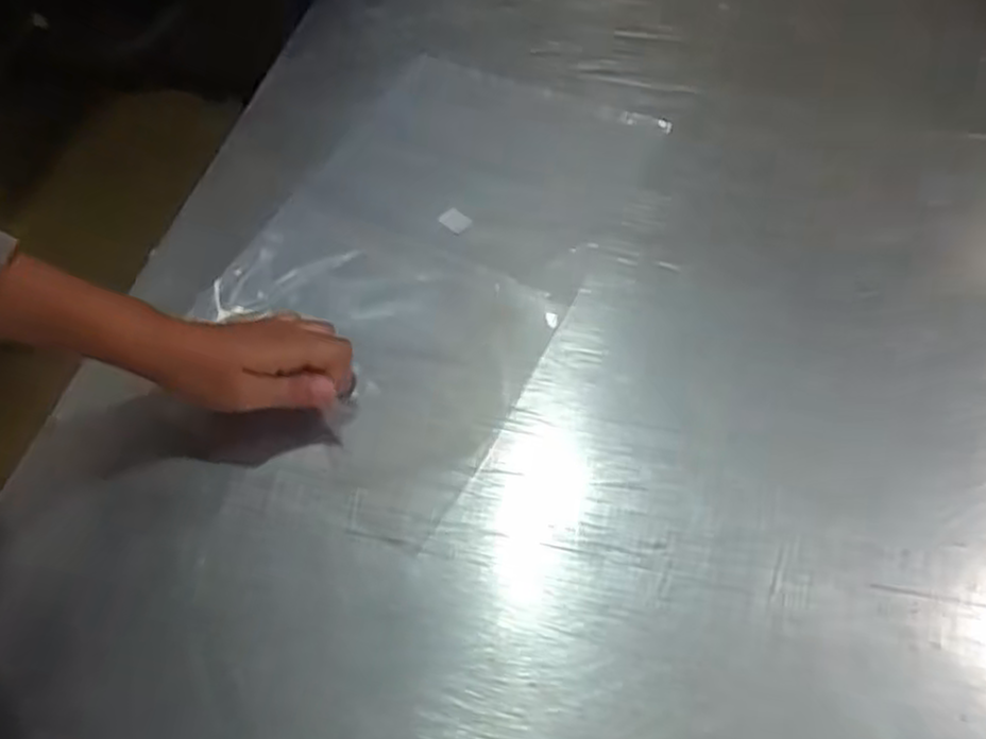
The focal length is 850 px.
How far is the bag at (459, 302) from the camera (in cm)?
61.6
